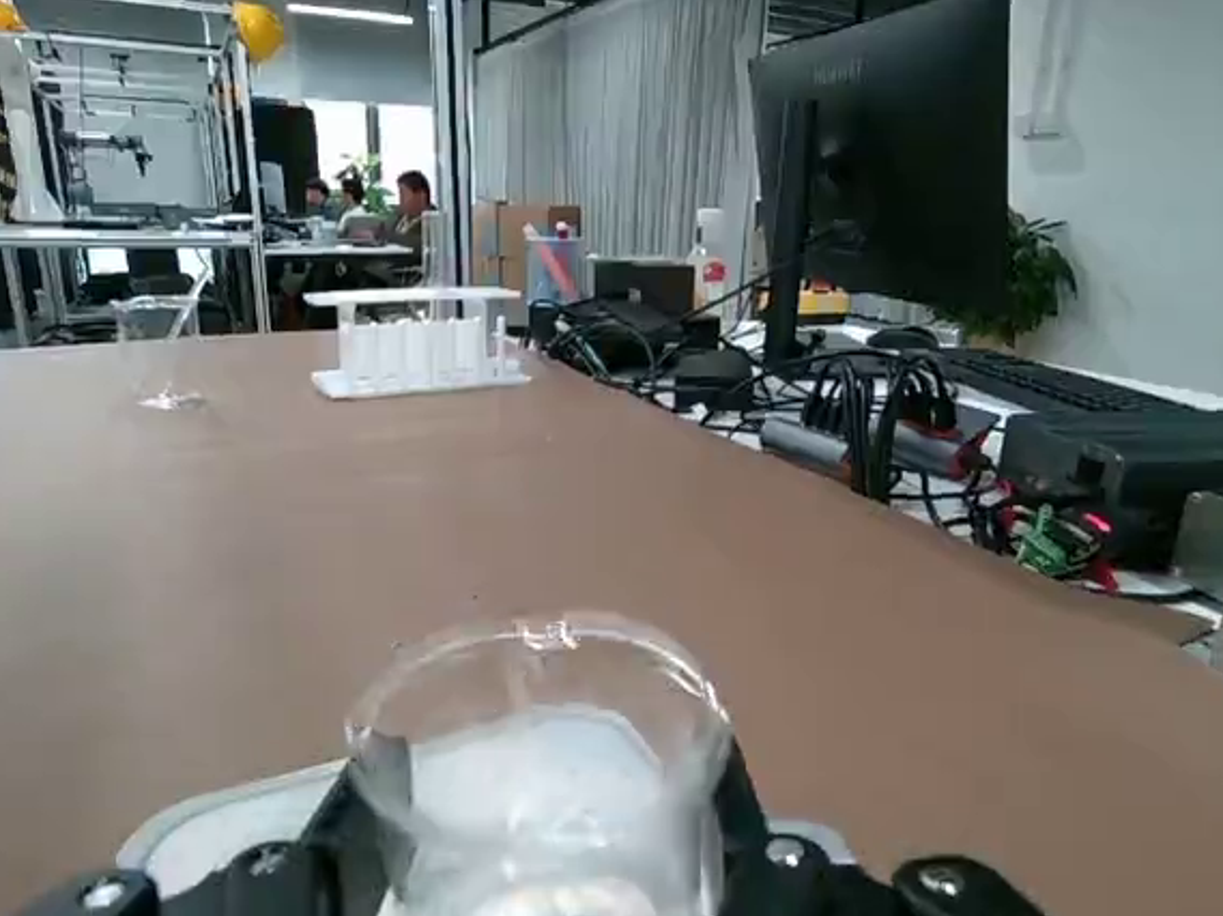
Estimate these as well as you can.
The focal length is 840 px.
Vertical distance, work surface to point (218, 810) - 4.0 centimetres
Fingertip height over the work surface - 9.0 centimetres
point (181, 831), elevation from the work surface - 3.9 centimetres
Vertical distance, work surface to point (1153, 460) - 4.7 centimetres
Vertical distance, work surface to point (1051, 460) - 2.7 centimetres
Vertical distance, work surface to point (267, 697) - 0.0 centimetres
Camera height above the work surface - 19.0 centimetres
